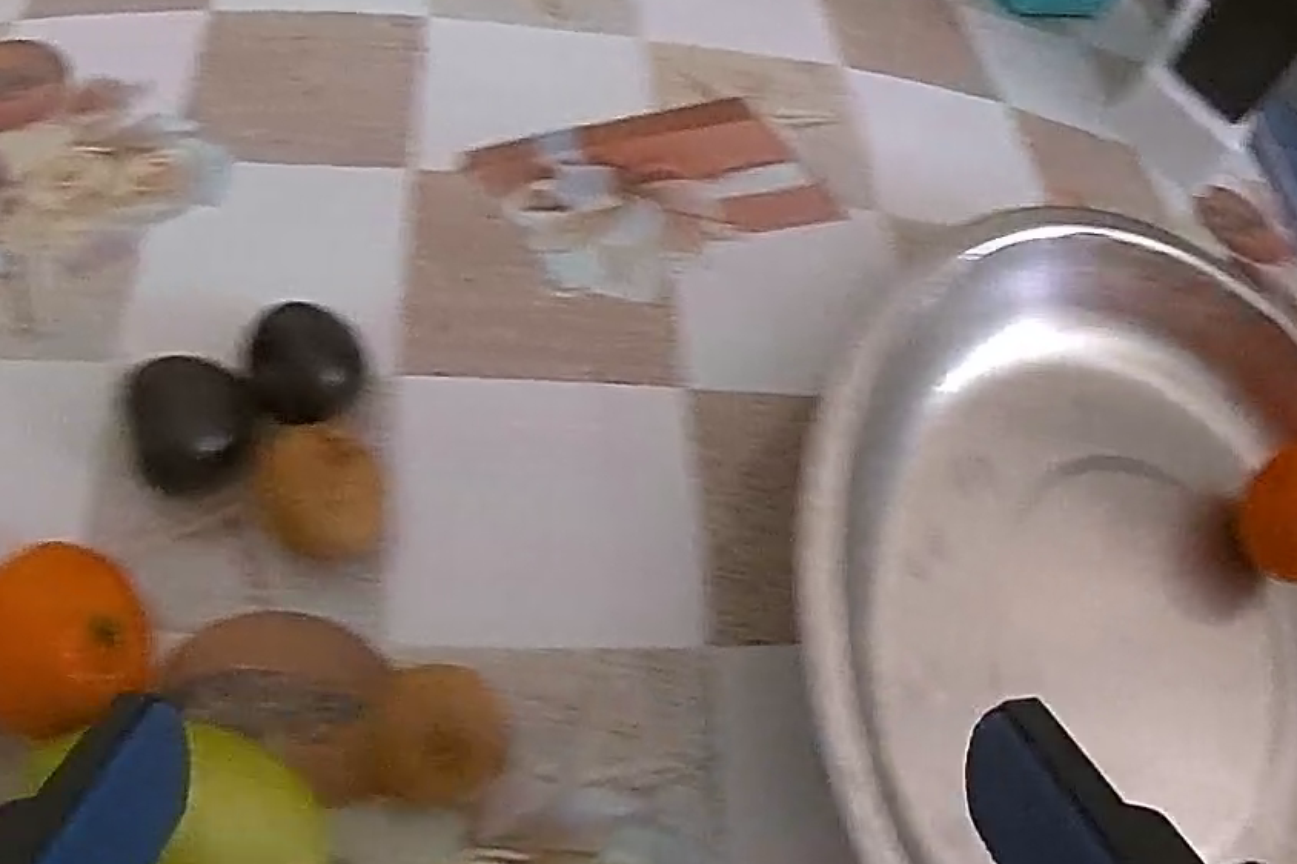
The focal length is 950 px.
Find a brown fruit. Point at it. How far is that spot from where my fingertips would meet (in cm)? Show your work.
Where the fingertips would meet: at (567, 669), depth: about 13.1 cm
Brown fruit: at (318, 481), depth: about 17.2 cm
Forward = object depth - fingertip depth = 17.2 - 13.1 = 4.1 cm
Right of the fingertips: about -4.6 cm
Down from the fingertips: about -2.4 cm
Straight-line distance = sqrt(forward^2 + right^2 + down^2) = sqrt(4.1^2 + (-4.6)^2 + (-2.4)^2) = 6.6 cm
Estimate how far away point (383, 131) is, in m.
0.240
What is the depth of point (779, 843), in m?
0.174
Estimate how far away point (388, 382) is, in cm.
20.8
